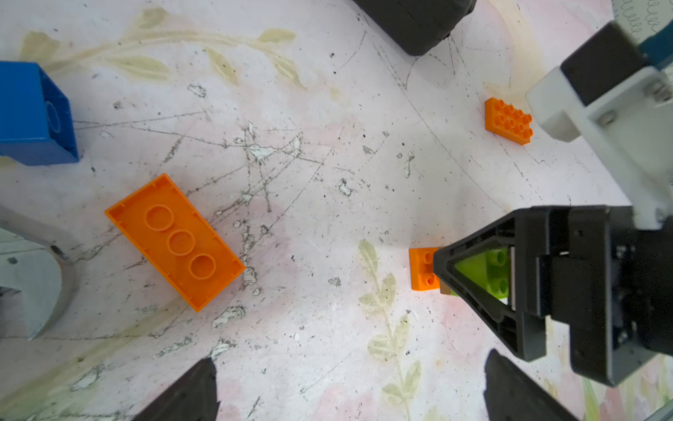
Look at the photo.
is the spot at pixel (309, 73) nearer to camera compared to the spot at pixel (636, 32)
Return a boolean.
=> True
Which of the upturned orange brick at pixel (176, 241) and the spot at pixel (541, 306) is at the greater distance from the camera? Reply in plain English.
=> Between the upturned orange brick at pixel (176, 241) and the spot at pixel (541, 306), the more distant from the lens is the upturned orange brick at pixel (176, 241).
Of the studded orange brick at pixel (510, 120) and the spot at pixel (611, 261), which is a longer way from the camera? Reply in plain English.
=> Of the studded orange brick at pixel (510, 120) and the spot at pixel (611, 261), the one sitting further away is the studded orange brick at pixel (510, 120).
Depth comparison between the spot at pixel (498, 384) and the spot at pixel (326, 272): which is farther? Reply in plain English.
=> Of the spot at pixel (498, 384) and the spot at pixel (326, 272), the camera is farther from the spot at pixel (326, 272).
